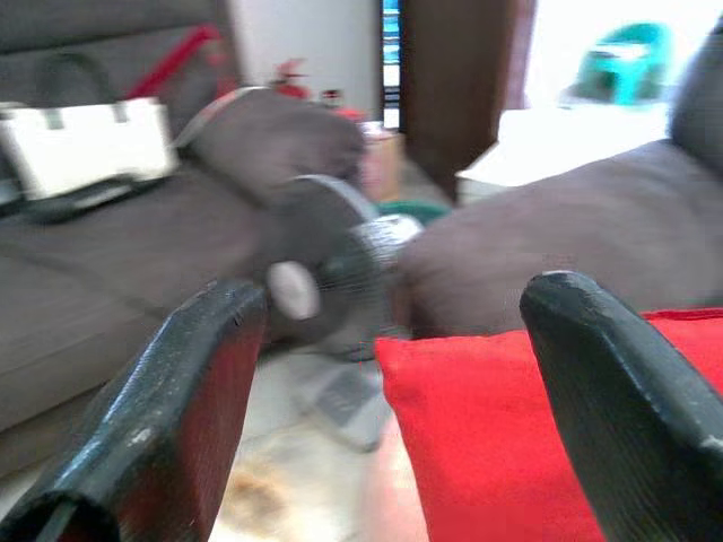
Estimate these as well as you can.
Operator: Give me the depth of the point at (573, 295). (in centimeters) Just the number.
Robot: 9
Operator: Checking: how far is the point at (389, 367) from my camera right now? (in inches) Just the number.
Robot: 13
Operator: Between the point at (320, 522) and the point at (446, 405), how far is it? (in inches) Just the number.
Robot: 26
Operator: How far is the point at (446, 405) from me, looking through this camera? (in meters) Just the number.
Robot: 0.30
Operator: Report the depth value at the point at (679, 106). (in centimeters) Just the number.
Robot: 80
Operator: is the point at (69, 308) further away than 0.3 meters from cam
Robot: yep
